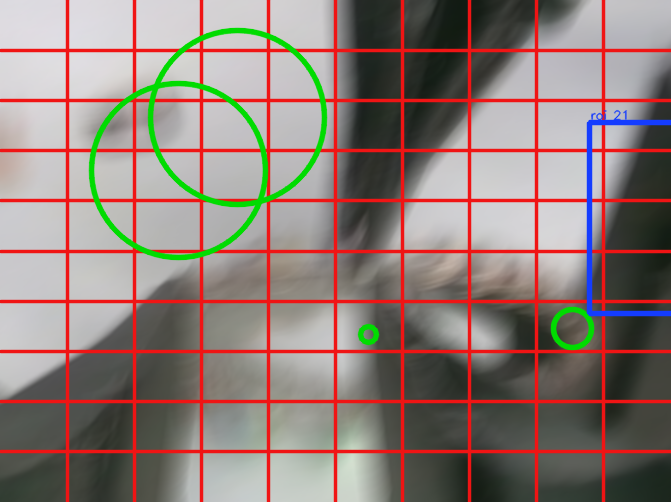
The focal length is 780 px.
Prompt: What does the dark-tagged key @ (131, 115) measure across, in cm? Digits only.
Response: 4.9

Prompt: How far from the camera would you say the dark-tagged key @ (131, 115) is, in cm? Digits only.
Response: 49.6

